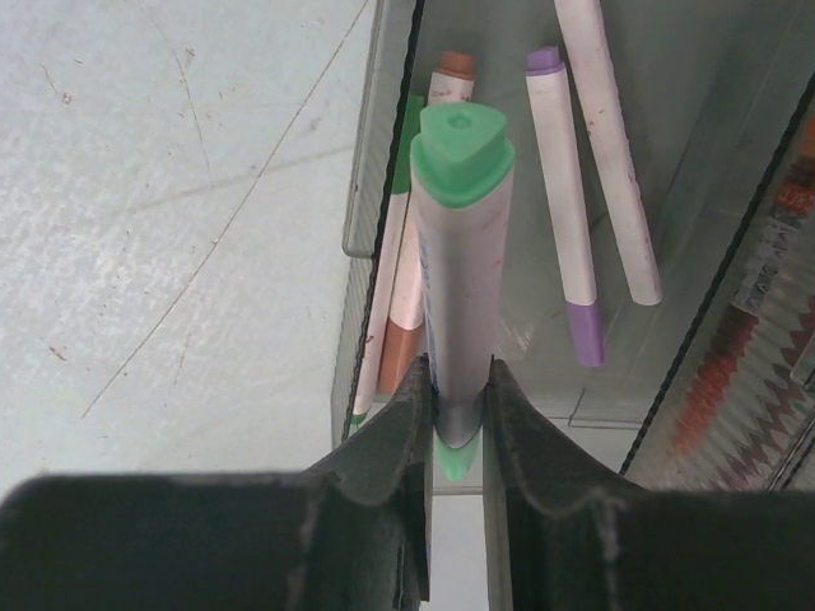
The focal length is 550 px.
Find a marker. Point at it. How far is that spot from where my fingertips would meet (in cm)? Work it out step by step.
Where the fingertips would meet: pixel (461, 368), depth ≈ 14.9 cm
Marker: pixel (546, 77), depth ≈ 17.0 cm
Ahead = object depth - fingertip depth = 17.0 - 14.9 = 2.1 cm
Right of the fingertips ≈ 2.6 cm
Down from the fingertips ≈ -8.8 cm
Total distance = sqrt(ahead^2 + right^2 + down^2) = sqrt(2.1^2 + 2.6^2 + (-8.8)^2) = 9.4 cm
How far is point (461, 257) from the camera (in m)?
0.074
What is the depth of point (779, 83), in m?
0.202
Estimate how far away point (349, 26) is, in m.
0.166
